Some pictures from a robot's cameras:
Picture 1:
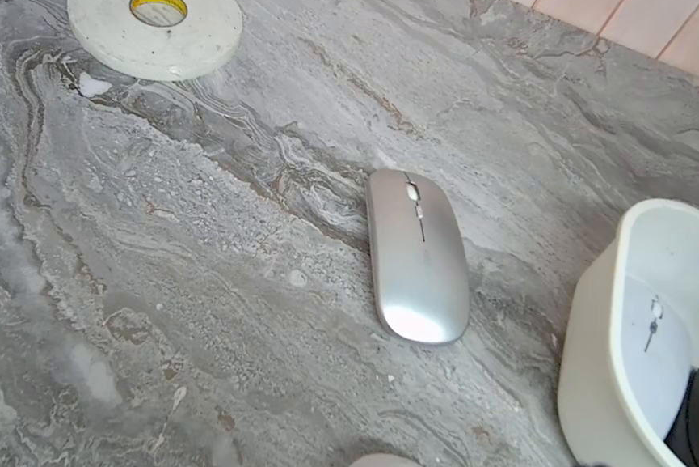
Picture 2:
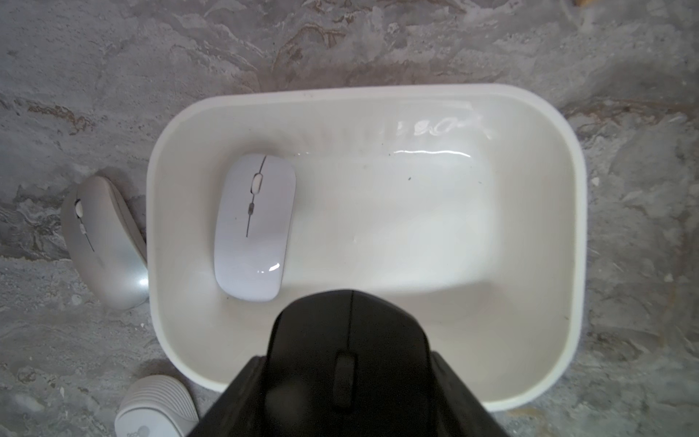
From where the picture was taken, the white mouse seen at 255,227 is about 0.178 m away.
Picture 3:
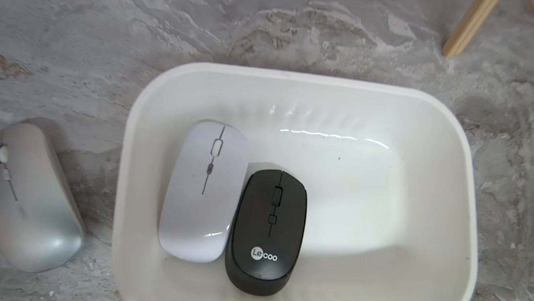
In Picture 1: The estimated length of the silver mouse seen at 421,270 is 0.098 m.
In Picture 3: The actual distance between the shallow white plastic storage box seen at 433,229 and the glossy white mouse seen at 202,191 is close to 0.191 m.
